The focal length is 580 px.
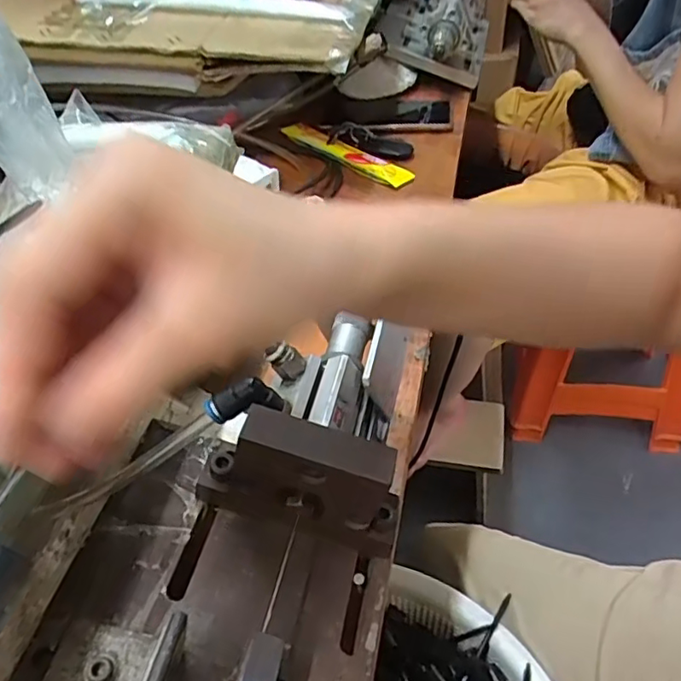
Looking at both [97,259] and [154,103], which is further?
[154,103]

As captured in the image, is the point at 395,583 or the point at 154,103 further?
the point at 154,103

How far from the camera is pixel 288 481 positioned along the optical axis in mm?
269

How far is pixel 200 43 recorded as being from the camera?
0.598 meters

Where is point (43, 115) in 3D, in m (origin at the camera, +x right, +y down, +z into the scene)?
(-0.158, -0.120, 0.307)

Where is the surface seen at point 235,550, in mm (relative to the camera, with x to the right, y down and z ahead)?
(-52, 104, 285)

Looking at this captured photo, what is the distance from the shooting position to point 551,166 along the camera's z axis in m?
0.794

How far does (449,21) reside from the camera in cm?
76.5

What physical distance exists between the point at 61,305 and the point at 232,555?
17.8 centimetres

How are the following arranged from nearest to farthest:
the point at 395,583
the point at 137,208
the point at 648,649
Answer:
the point at 137,208 → the point at 648,649 → the point at 395,583

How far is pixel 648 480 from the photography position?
1.143 m

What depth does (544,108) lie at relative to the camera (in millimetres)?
1062

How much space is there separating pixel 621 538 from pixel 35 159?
117.2 cm

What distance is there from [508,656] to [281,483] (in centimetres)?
29.6

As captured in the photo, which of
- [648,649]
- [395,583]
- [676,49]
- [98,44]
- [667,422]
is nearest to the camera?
[648,649]

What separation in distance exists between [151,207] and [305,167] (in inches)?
20.55

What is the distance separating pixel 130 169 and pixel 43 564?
8.63 inches

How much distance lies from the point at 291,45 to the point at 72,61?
0.830 ft

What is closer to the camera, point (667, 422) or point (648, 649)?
point (648, 649)

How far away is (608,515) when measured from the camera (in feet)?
3.709

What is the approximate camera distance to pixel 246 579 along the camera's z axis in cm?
27.8

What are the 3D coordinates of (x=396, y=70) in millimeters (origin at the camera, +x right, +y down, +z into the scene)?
(77, -374, 798)

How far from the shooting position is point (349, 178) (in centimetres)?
64.4
